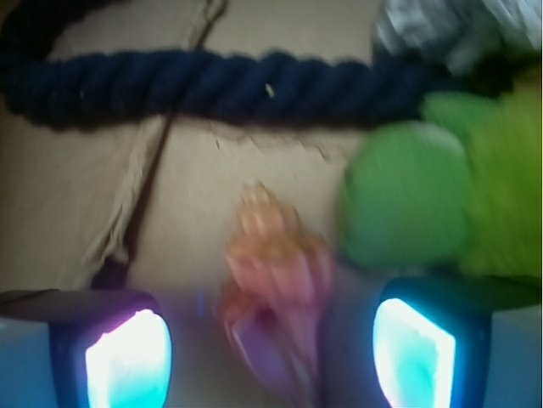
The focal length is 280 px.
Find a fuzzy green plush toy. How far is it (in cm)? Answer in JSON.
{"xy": [442, 189], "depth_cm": 5.5}
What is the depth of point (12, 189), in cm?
9.1
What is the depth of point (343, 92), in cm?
7.0
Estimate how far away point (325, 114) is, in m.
0.07
